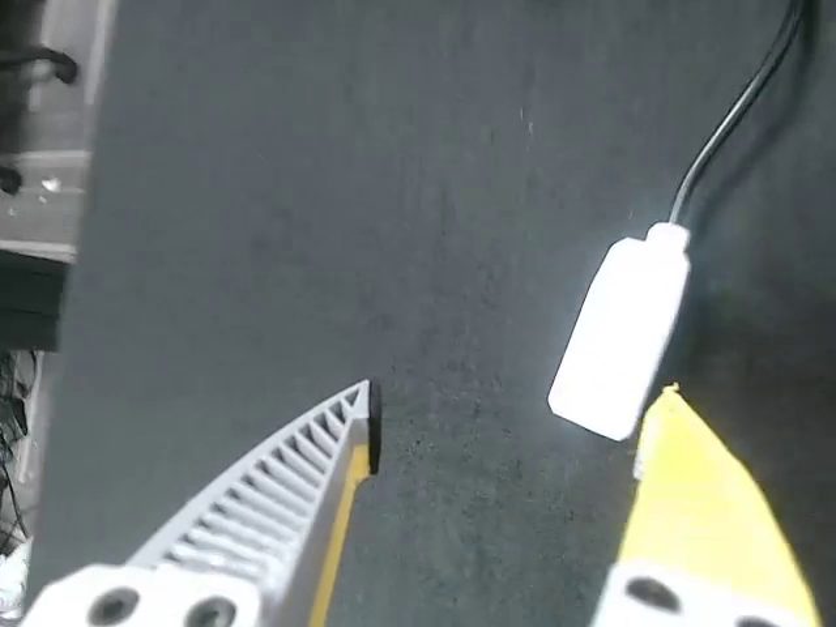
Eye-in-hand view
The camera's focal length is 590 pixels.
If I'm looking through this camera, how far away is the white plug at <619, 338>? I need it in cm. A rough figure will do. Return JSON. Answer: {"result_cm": 15}
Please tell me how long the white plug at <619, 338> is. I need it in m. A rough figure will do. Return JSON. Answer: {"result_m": 0.06}
